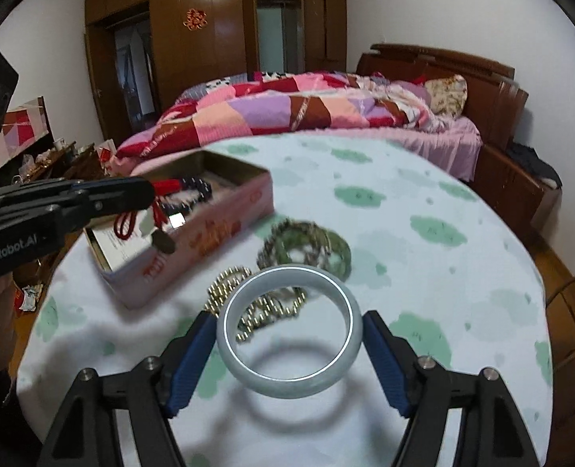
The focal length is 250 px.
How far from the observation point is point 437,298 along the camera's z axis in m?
0.173

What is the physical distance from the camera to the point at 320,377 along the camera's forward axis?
0.290 feet

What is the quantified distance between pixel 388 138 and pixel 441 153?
370 mm

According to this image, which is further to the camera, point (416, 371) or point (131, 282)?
point (131, 282)

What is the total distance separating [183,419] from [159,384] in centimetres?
8.2

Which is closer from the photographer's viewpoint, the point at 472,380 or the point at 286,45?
the point at 472,380

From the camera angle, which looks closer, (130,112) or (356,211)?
(356,211)

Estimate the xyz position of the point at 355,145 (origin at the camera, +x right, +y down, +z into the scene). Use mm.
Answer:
(123, -162, 415)

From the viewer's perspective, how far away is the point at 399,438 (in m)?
0.092

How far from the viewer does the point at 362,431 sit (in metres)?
0.102

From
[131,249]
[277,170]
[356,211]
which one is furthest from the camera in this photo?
[277,170]

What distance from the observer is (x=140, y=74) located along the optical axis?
10.688 ft

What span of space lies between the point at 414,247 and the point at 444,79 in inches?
72.12

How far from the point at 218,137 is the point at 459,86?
1607mm

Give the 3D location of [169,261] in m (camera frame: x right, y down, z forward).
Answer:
(-0.100, 0.022, 0.188)

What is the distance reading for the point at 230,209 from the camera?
22.8 centimetres

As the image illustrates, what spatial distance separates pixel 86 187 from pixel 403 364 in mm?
163

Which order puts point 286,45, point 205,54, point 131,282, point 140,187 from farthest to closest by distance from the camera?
1. point 286,45
2. point 205,54
3. point 131,282
4. point 140,187

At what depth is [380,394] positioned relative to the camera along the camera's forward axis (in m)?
0.120

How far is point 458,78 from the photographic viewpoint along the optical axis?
3.651 ft

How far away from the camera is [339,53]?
2.775m

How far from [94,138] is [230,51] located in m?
2.069

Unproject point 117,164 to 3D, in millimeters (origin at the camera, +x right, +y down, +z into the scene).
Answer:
(-702, -299, 804)
